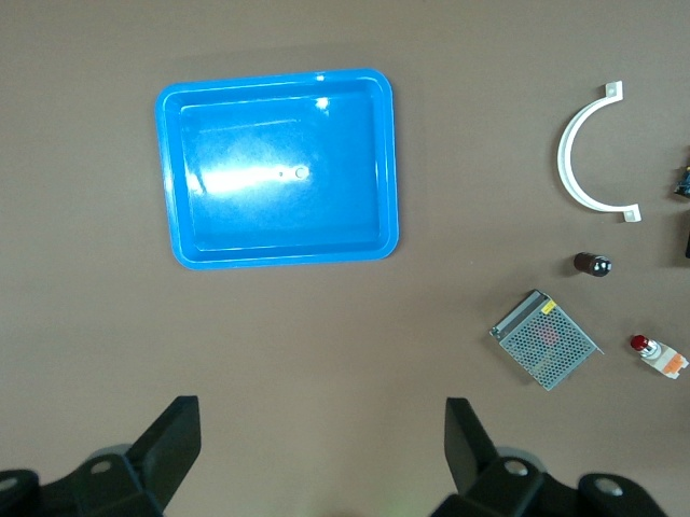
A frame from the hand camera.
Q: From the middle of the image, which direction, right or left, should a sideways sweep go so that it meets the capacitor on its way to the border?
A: right
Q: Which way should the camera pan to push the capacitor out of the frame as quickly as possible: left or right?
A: left
